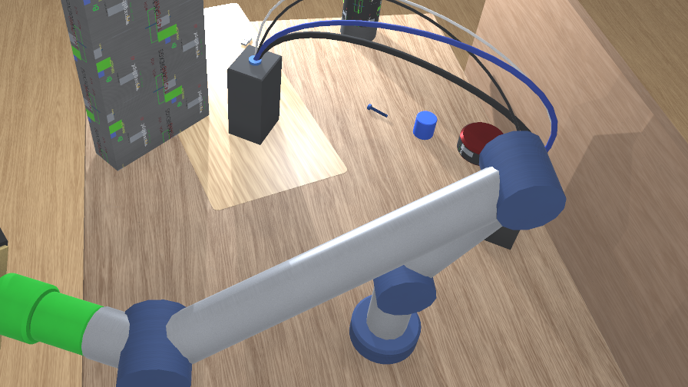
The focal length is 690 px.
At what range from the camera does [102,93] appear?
3.292ft

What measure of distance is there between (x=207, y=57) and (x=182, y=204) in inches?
14.78

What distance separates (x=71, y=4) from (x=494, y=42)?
92.8cm

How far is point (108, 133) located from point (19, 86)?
1.712 meters

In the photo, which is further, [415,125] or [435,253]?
[415,125]

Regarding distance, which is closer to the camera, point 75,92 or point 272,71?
point 272,71

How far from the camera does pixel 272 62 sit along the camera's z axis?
112.4cm

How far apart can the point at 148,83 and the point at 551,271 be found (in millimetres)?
693

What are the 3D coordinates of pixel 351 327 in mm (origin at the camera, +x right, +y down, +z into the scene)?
(10, 185, 953)

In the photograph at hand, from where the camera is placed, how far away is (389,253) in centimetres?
71.8

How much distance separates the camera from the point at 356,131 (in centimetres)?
125.0

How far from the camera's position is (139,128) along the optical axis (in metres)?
1.109

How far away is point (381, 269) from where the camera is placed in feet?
2.381

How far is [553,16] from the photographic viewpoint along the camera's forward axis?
1288 millimetres

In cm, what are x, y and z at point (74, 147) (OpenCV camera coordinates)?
(-92.0, -15.6, 236.5)

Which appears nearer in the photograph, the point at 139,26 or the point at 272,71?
the point at 139,26

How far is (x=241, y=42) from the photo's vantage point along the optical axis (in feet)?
4.513
